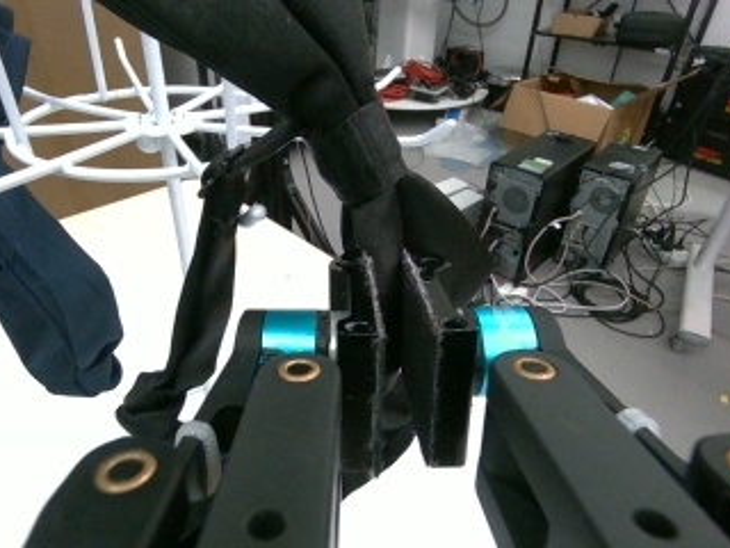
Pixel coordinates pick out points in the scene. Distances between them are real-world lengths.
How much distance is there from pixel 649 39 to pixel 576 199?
52.49 inches

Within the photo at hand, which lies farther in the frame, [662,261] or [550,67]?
[550,67]

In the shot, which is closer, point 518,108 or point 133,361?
point 133,361

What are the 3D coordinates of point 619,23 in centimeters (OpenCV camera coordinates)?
(118.8, -117.3, 238.8)

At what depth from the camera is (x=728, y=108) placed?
2198 millimetres

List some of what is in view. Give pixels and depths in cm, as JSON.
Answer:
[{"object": "strap", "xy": [329, 92], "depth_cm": 8.8}]

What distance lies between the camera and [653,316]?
1485 millimetres

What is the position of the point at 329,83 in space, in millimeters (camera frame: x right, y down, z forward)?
(-6, -34, 88)

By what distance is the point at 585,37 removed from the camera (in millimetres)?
2488

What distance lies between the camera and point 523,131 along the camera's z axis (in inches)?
93.86

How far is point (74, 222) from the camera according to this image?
51.9cm

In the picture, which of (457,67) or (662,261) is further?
(457,67)

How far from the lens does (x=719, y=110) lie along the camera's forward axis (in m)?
2.23

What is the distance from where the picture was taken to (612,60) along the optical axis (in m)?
2.70

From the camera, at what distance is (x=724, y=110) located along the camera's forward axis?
2211 millimetres

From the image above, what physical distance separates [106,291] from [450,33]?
3.38m

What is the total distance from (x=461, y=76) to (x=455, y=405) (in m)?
3.05

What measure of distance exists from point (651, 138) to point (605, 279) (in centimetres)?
123.8
